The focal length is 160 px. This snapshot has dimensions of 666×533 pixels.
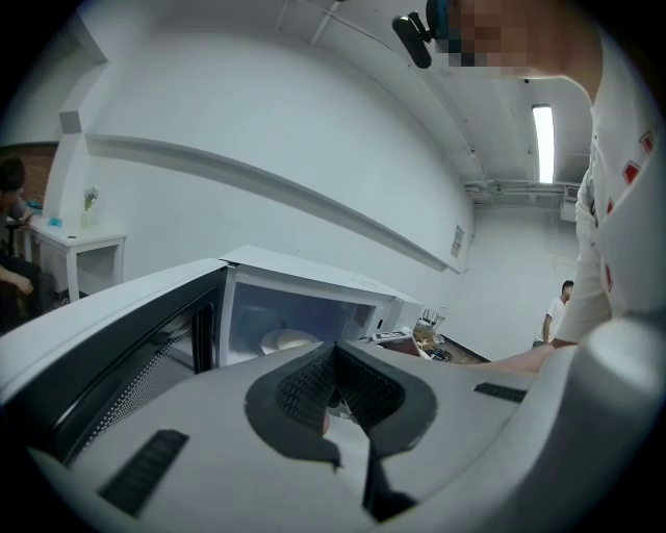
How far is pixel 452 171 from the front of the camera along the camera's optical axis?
1.95m

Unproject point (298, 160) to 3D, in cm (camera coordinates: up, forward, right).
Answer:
(79.4, 104.4, -26.2)

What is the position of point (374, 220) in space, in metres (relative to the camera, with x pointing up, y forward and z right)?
(0.440, 1.453, 0.396)

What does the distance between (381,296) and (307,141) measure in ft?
4.25

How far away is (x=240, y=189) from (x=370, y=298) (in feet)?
4.09

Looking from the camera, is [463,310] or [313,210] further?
[463,310]

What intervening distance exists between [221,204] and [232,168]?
0.29 metres

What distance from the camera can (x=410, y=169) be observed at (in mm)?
1540

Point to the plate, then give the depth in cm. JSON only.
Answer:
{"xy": [290, 340], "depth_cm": 33.1}

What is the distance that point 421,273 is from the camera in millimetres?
2239

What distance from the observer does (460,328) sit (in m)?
2.49

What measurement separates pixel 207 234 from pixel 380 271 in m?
1.75

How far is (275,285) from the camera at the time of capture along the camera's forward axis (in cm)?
24.0

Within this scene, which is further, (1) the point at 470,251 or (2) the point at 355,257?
(1) the point at 470,251

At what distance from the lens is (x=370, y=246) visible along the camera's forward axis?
5.544ft

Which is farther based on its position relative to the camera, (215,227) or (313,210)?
(313,210)

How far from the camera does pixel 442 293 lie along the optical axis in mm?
2613

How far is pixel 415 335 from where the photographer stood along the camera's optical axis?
216.6 cm
